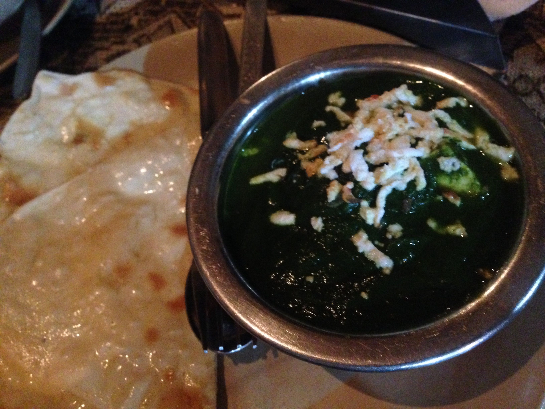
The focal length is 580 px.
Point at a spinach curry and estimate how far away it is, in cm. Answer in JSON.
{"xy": [343, 217], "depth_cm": 21.8}
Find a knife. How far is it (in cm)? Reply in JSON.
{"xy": [214, 70], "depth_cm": 27.9}
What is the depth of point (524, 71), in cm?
28.0
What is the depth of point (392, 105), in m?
0.237
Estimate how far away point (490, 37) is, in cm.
25.9
